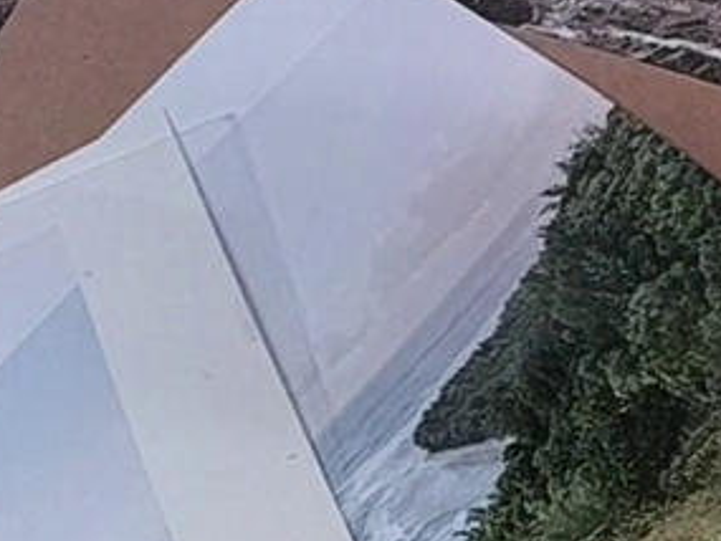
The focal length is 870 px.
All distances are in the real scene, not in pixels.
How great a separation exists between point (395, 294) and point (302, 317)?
3.0 cm

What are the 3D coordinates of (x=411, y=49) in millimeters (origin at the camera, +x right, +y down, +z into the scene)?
(19, -78, 299)

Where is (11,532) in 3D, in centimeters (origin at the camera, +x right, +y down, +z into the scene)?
(-11.1, 8.6, 25.7)

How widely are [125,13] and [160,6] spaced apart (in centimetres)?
1.5

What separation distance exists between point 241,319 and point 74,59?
5.12 inches

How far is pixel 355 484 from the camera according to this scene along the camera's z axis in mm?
251

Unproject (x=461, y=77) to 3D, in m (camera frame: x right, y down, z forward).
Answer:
(0.035, -0.066, 0.293)

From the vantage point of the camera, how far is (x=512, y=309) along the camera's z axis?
0.264 metres

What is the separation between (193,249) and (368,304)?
6.2cm

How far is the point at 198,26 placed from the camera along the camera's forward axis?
315mm

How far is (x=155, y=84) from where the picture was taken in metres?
0.307

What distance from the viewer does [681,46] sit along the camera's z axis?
293 mm

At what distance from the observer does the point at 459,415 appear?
0.837ft

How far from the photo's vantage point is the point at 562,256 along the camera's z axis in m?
0.268

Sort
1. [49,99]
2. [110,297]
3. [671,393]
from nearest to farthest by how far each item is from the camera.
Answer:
[671,393] → [110,297] → [49,99]

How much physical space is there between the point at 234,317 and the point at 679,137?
160mm

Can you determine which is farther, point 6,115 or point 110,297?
point 6,115

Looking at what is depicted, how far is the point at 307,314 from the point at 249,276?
0.077 ft

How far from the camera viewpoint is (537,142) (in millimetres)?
281

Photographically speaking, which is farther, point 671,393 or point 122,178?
point 122,178

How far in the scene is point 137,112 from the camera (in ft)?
1.000

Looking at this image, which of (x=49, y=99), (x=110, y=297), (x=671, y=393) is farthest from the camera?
(x=49, y=99)
